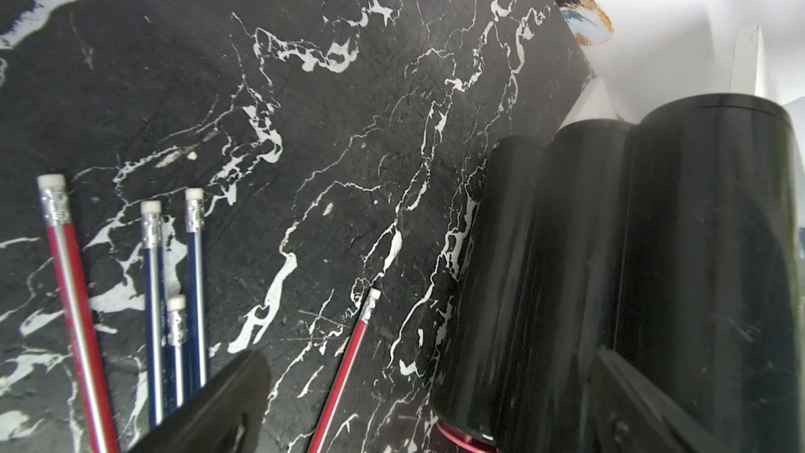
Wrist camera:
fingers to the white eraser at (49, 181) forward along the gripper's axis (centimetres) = 5.5
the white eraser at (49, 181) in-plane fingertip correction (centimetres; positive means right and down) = -14.9, -2.8
